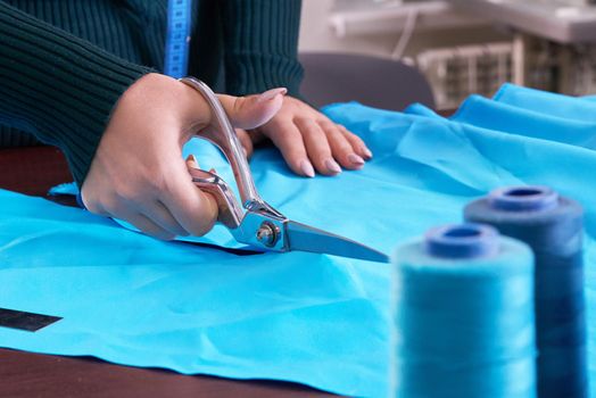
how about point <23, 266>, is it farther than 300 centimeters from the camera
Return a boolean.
False
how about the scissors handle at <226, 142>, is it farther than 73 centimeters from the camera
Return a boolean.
True
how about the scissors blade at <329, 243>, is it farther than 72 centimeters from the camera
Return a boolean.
True
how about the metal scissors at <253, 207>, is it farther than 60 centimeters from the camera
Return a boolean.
True
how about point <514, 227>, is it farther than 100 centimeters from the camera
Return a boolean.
False
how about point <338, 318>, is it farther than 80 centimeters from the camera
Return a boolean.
True
